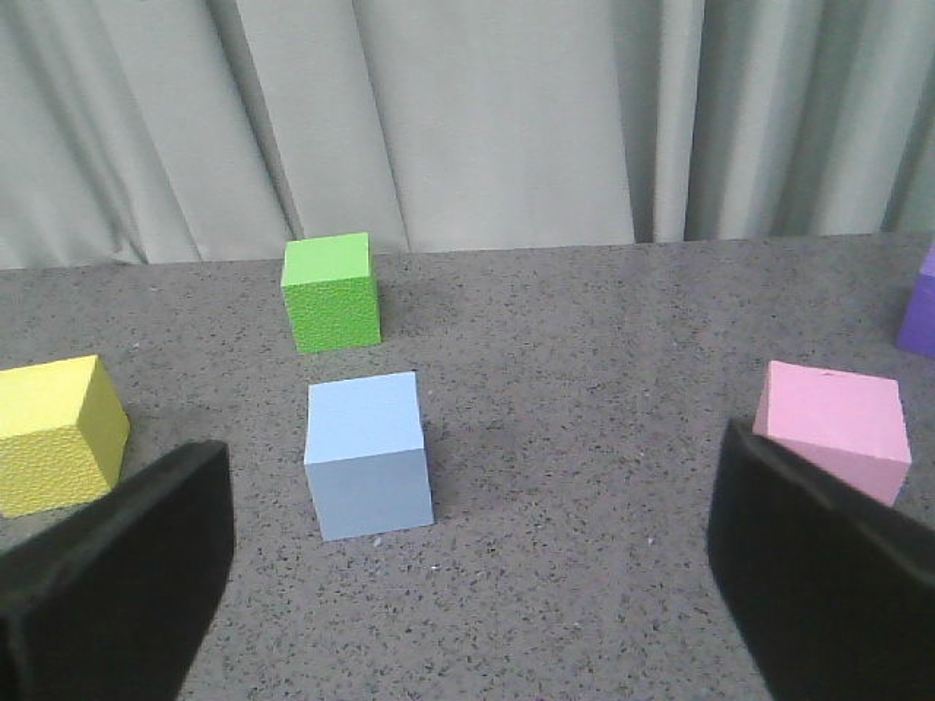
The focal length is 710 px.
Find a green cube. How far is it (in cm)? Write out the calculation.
Position in the image: (329, 284)
Endpoints: (323, 237), (336, 348)
Size in pixels = √((336 - 323)² + (348 - 237)²) = 112 px
Real size ≈ 8.3 cm
Distance = focal length × real size / size in pixels = 710 × 8.3 / 112 = 52.6 cm
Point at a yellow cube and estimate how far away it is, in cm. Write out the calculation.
Position in the image: (63, 419)
Endpoints: (47, 364), (70, 504)
Size in pixels = √((70 - 47)² + (504 - 364)²) = 142 px
Real size ≈ 8.2 cm
Distance = focal length × real size / size in pixels = 710 × 8.2 / 142 = 41.0 cm
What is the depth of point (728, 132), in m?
0.592
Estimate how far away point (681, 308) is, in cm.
53.8
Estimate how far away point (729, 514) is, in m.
0.096
